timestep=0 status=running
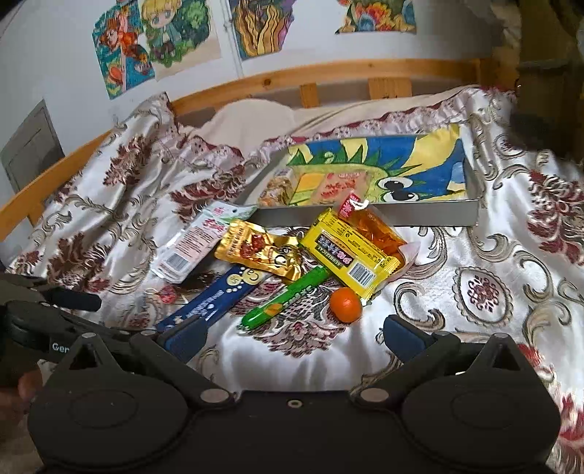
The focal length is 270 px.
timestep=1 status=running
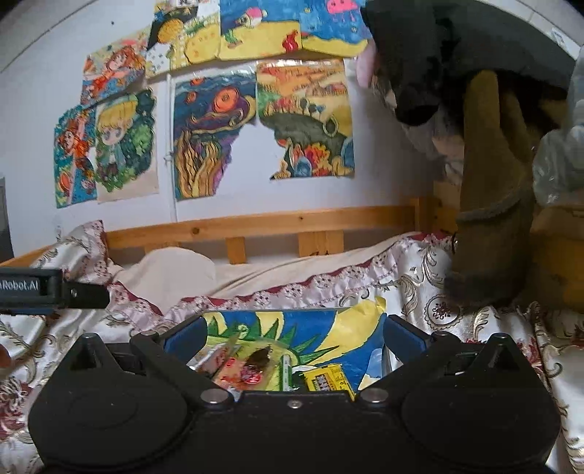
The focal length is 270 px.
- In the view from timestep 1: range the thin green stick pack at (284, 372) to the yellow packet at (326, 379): 2.3 inches
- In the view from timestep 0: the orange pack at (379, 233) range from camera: 11.5 inches
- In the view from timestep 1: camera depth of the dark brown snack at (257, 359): 14.3 inches
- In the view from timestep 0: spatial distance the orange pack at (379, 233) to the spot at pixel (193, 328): 9.2 inches
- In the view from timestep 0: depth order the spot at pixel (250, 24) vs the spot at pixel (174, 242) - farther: the spot at pixel (250, 24)
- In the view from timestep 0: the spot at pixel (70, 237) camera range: 12.9 inches
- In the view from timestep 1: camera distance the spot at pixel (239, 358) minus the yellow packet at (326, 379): 2.6 inches
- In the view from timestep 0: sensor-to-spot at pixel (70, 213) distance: 14.2 inches
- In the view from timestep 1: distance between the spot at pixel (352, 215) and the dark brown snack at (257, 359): 18.4 inches
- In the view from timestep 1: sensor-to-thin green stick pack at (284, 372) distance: 13.6 inches
